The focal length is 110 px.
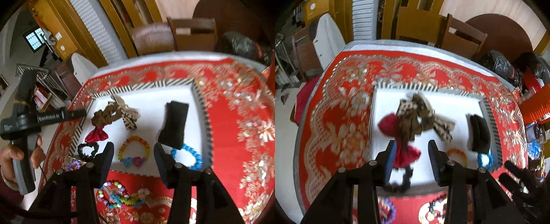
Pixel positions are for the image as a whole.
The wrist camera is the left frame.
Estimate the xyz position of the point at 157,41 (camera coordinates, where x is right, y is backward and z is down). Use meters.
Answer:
(0.205, -0.692, -0.634)

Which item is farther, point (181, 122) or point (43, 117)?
point (181, 122)

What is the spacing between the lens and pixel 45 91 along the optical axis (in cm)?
185.0

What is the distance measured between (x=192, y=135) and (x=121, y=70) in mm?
418

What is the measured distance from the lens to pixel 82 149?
10.67 inches

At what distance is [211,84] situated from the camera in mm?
241

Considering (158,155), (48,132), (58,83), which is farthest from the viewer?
(48,132)

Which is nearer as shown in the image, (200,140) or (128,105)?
(200,140)

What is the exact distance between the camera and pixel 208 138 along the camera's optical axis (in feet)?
0.506

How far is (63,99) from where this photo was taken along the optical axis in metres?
2.017

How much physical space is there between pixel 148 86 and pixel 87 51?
1.009 m

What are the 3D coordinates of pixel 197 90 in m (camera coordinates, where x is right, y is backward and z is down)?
(0.155, -0.212, -0.067)

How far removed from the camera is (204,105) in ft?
0.588

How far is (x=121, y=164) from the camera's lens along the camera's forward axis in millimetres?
212

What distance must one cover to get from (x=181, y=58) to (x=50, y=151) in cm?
69.6

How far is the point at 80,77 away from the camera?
34.13 inches

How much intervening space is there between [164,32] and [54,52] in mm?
3627
